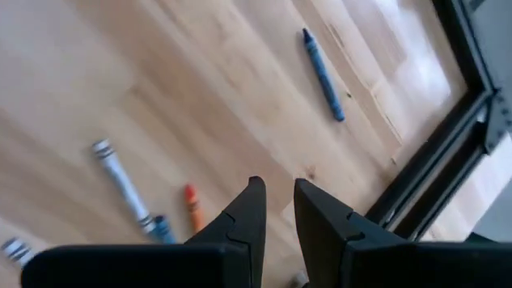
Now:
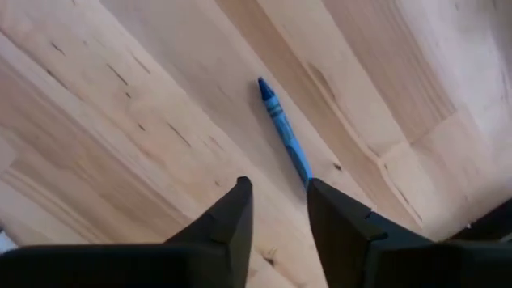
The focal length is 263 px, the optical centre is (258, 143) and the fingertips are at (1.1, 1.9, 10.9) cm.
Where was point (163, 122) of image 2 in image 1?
[243, 58]
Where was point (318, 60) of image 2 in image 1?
[333, 18]
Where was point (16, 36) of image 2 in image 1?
out of view
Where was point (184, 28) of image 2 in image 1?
out of view
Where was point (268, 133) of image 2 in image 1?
[307, 67]
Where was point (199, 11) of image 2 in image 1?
out of view
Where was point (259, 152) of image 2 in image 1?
[302, 82]
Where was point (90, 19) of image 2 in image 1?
out of view
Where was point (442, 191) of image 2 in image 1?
[408, 114]
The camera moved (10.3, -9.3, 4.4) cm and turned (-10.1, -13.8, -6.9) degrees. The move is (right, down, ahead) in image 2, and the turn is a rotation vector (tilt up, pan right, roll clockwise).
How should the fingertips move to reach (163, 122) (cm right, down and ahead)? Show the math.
Same point in image 1: (243, 58)
Lens distortion: small
Corrected for the turn = (243, 58) rotated by (10.1, 13.8, 6.9) degrees = (323, 3)
Parallax in x = 323 - 163 = 160 px
Pixels from centre = 323 - 258 = 65 px
Depth = (focal length * move right - pixels from centre * move ahead) / parallax = (263 * 10.3 - 65 * 4.4) / 160 = (2708.9 - 286) / 160 = 2422.9 / 160 = 15.1 cm
Right of the camera = (x - centre x) * depth / focal length = (163 - 258) * 15.1 / 263 = -5.5 cm
Down from the camera = (y - centre y) * depth / focal length = (122 - 143) * 15.1 / 263 = -1.2 cm
From the fingertips = (right, down, depth) - fingertips = (-5.5, -1.2, 15.1) - (1.1, 1.9, 10.9) = (-6.6, -3.1, 4.2) cm
Is that point where the fingertips would close? no
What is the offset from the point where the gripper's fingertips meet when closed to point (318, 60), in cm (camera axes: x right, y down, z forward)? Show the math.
Same point in image 1: (333, 18)
Lens distortion: small
Corrected for the turn = (333, 18) rotated by (10.1, 13.8, 6.9) degrees = (444, -48)
Parallax in x = 444 - 318 = 126 px
Pixels from centre = 444 - 258 = 186 px
Depth = (focal length * move right - pixels from centre * move ahead) / parallax = (263 * 10.3 - 186 * 4.4) / 126 = (2708.9 - 818.4) / 126 = 1890.5 / 126 = 15.0 cm
Right of the camera = (x - centre x) * depth / focal length = (318 - 258) * 15.0 / 263 = 3.4 cm
Down from the camera = (y - centre y) * depth / focal length = (60 - 143) * 15.0 / 263 = -4.7 cm
From the fingertips = (right, down, depth) - fingertips = (3.4, -4.7, 15.0) - (1.1, 1.9, 10.9) = (2.3, -6.6, 4.1) cm
Is that point where the fingertips would close? no
